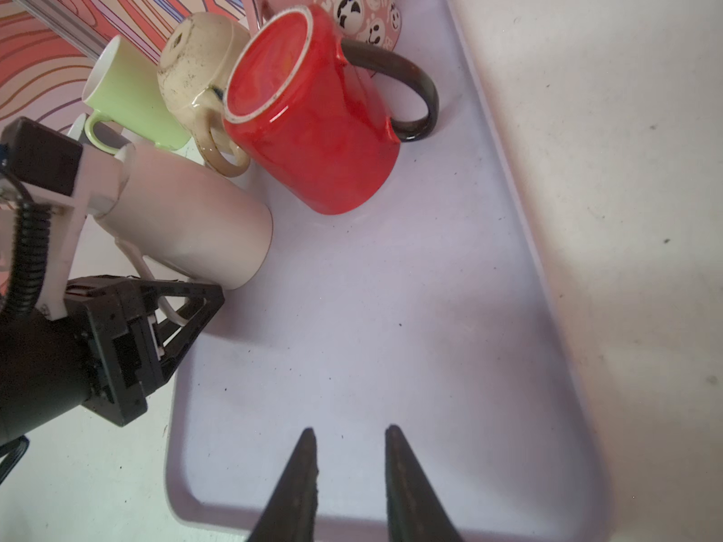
### distance camera the spot at column 239, row 423
Report lengths in metres. Roughly is fine.
I'd say 0.21 metres.

### If you stretched a string from the spot at column 97, row 515 straight to the spot at column 20, row 416, how long would it be? Report lengths in metres. Roughly is fine.
I get 0.22 metres.

### Is the spot at column 222, row 223 further away from the camera than the spot at column 453, row 285? Reply YES or NO.
YES.

### Estimate the camera's range to the spot at column 351, row 491. Report lengths in metres. Roughly is fine.
Somewhere near 0.16 metres.

